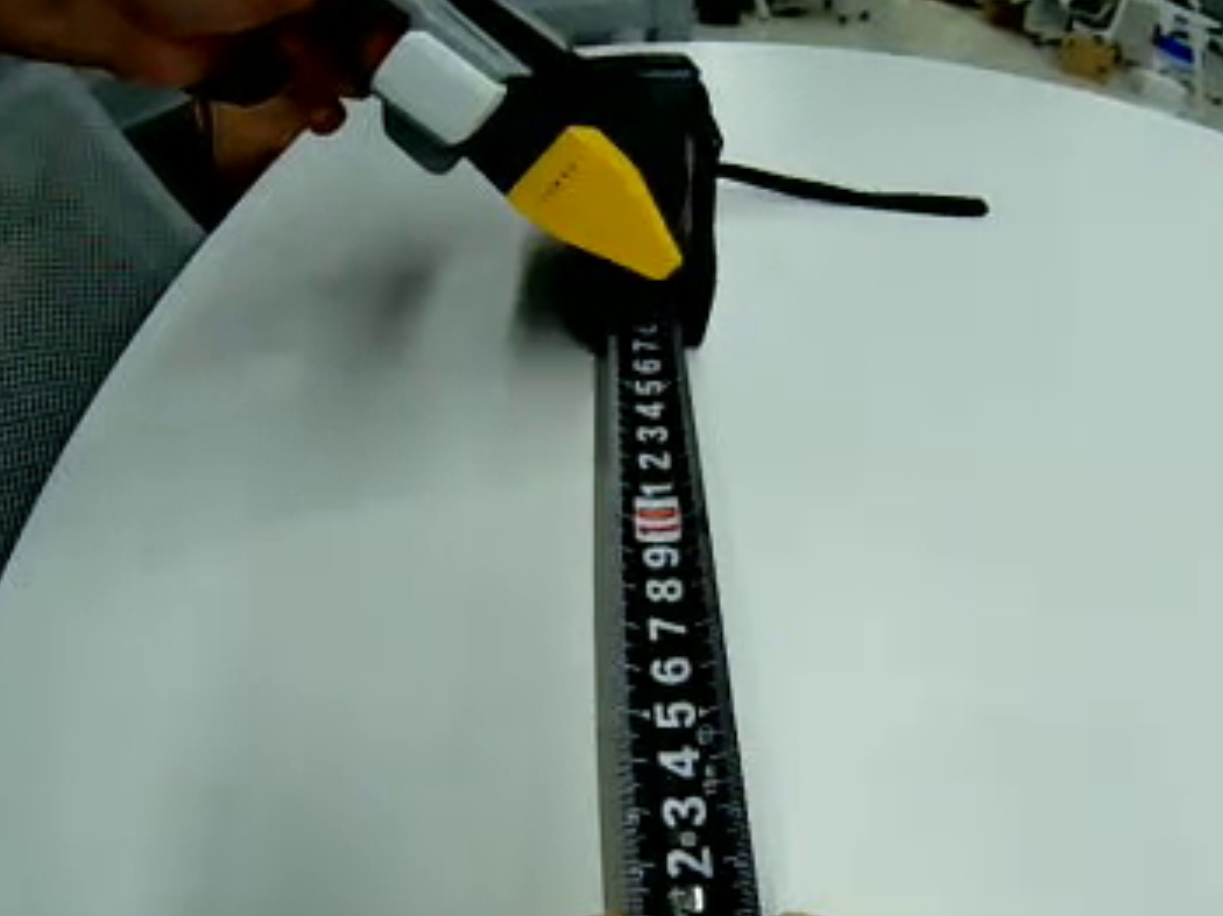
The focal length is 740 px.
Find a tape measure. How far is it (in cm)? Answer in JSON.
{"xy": [683, 872], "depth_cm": 11.7}
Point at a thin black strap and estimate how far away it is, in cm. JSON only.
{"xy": [739, 173], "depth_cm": 31.2}
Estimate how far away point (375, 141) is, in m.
0.37
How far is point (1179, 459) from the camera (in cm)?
22.0
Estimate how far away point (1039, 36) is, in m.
3.21
